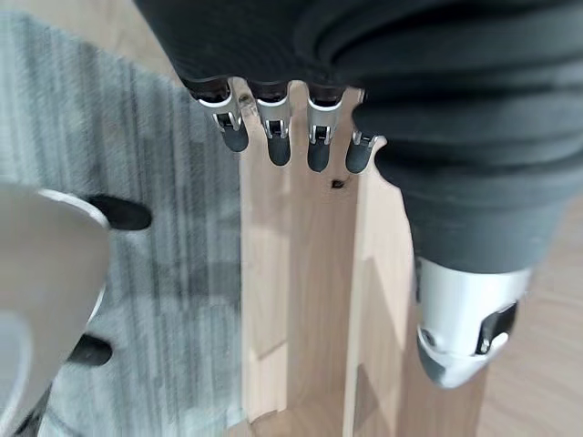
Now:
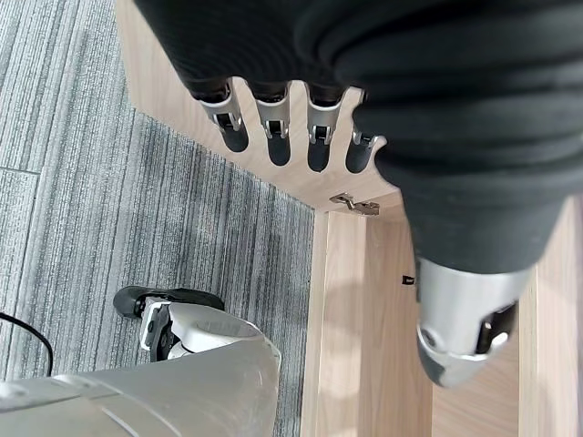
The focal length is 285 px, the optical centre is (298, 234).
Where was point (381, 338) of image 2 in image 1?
[312, 226]
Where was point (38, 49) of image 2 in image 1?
out of view
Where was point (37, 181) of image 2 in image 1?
out of view
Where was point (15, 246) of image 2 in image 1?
out of view
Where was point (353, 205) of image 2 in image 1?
hidden
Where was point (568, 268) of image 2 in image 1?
hidden
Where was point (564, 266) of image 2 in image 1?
hidden
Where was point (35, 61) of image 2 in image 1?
out of view
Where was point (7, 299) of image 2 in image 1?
out of view
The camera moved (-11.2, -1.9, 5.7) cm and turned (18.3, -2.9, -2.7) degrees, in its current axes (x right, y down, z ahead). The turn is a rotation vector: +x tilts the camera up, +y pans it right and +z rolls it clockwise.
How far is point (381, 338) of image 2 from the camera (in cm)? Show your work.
Match in image 1: (312, 226)
Lens distortion: small
Corrected for the turn = (312, 226) rotated by (-18.3, 2.9, 2.7) degrees = (326, 321)
Shift in x = 326 - 381 = -55 px
Pixels from centre = 326 - 298 = 28 px
Depth = (focal length * move right - pixels from centre * move ahead) / shift = (285 * (-11.2) - 28 * 5.7) / (-55) = (-3192 - 159.6) / (-55) = -3351.6 / (-55) = 60.9 cm
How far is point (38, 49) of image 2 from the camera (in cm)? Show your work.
Match in image 1: out of view, so can't triangulate
Depth by eye ~ 47.7 cm
